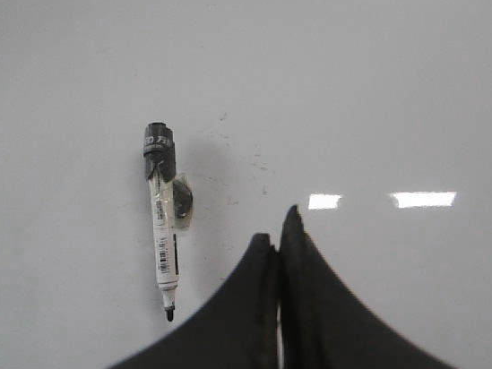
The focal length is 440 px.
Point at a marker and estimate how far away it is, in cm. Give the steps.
Location: (158, 148)
Edge pixels: (157, 122), (169, 321)
Apparent span = √((169 - 157)² + (321 - 122)²) = 199 px
Physical span ≈ 14.2 cm
Distance from the camera = focal length · physical span / apparent span = 440 · 14.2 / 199 = 31.4 cm
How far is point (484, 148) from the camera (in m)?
0.343
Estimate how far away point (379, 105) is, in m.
0.348
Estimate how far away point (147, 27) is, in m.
0.355
